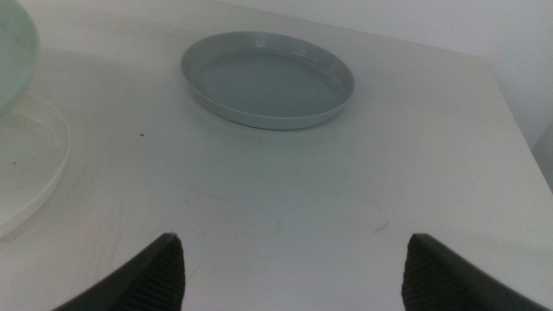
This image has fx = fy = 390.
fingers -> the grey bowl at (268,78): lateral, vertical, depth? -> 1.6 cm to the left / 0.4 cm up / 34.2 cm forward
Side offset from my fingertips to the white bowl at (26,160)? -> 19.4 cm to the left
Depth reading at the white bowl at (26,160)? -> 29.4 cm
